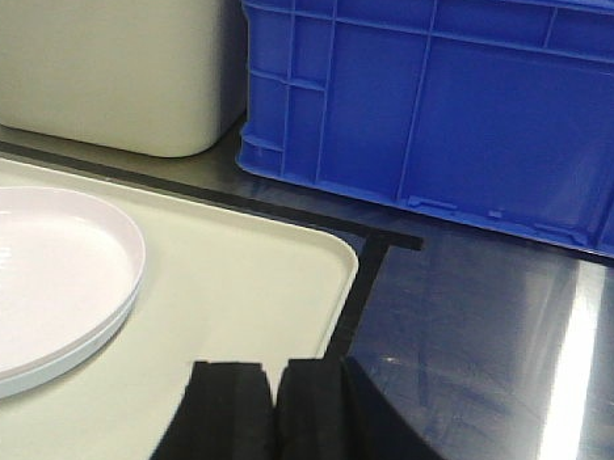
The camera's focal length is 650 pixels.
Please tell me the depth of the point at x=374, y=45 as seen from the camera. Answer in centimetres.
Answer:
Depth: 44.0 cm.
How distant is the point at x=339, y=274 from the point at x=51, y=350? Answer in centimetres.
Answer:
About 18.0 cm, straight-line.
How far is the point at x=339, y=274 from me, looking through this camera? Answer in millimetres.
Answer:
Estimated at 422 mm.
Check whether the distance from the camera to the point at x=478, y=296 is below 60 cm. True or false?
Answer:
True.
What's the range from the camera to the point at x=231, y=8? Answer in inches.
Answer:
Maybe 19.4 in.
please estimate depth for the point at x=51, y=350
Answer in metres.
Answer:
0.340 m, roughly.
